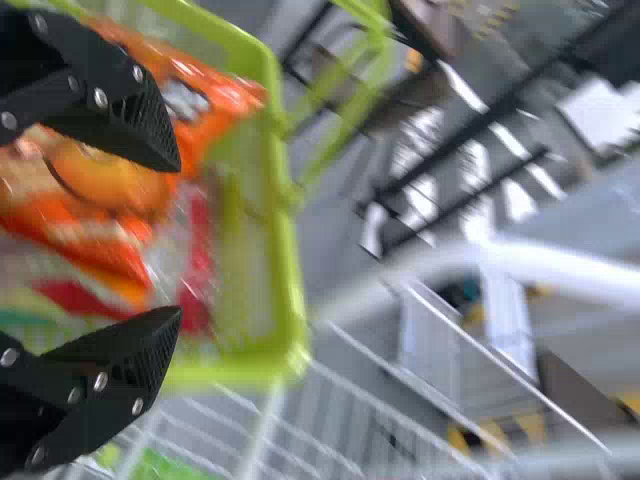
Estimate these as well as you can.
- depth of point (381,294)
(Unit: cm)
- I'd estimate 23.9 cm.
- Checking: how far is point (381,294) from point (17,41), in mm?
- Approximately 198 mm.
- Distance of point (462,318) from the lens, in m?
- Close to 2.038 m.
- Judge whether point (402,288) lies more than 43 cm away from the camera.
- Nope.
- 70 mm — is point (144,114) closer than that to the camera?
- Nope.
